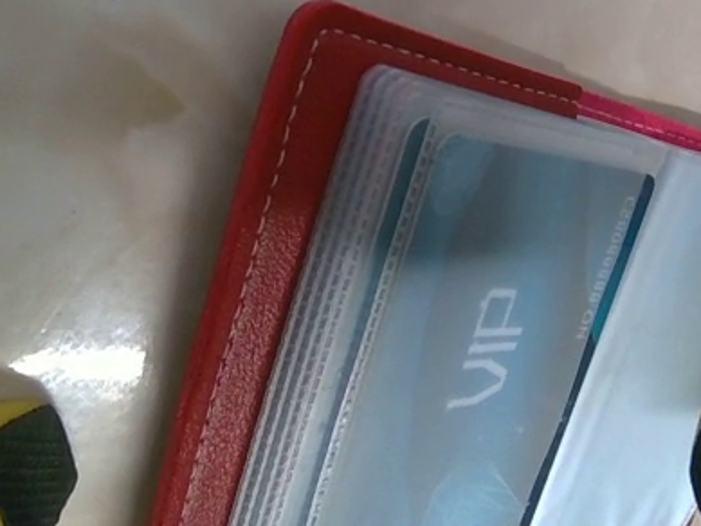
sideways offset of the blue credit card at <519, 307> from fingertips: right 2cm
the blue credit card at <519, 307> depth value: 10cm
